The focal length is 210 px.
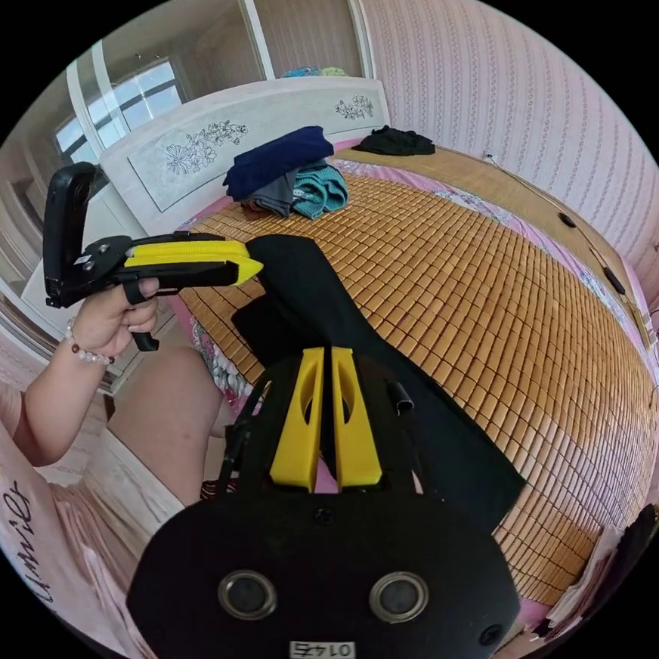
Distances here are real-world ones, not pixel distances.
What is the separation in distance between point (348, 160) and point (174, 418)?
142.7cm

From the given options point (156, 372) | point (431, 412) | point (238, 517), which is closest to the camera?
point (238, 517)

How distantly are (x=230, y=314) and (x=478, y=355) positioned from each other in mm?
544

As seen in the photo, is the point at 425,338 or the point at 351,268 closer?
the point at 425,338

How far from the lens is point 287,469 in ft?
0.184

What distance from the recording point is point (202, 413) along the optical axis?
14.49 inches

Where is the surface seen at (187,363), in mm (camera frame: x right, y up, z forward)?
(-318, -70, 408)

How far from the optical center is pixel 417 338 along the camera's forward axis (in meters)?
0.381

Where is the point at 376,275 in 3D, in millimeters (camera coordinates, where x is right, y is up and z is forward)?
(109, 127, 482)

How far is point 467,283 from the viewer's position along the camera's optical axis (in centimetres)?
44.9

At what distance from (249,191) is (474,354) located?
2.543 feet

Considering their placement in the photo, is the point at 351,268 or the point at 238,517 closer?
the point at 238,517

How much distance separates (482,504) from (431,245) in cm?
59.6

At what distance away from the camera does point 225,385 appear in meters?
0.403

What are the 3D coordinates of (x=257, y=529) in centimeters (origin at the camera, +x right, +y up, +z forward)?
(-1.8, -4.8, 3.5)

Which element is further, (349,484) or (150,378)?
(150,378)

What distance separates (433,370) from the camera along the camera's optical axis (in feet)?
1.132

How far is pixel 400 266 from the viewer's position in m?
0.494

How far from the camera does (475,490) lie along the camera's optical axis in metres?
0.212

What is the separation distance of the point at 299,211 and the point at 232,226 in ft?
0.917

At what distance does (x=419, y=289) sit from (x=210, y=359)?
49.8 cm

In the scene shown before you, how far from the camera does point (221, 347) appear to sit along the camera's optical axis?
16.79 inches

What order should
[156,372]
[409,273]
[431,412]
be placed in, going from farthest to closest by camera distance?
[409,273] → [156,372] → [431,412]
